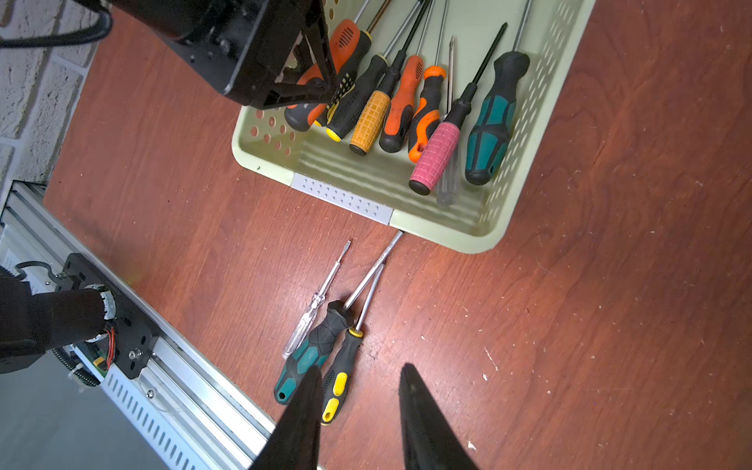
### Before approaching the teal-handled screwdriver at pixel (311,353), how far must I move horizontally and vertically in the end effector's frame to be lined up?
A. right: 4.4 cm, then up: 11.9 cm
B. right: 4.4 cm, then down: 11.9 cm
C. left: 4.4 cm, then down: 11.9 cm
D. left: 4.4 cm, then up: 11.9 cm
C

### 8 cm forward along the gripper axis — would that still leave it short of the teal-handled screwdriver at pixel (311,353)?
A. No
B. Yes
B

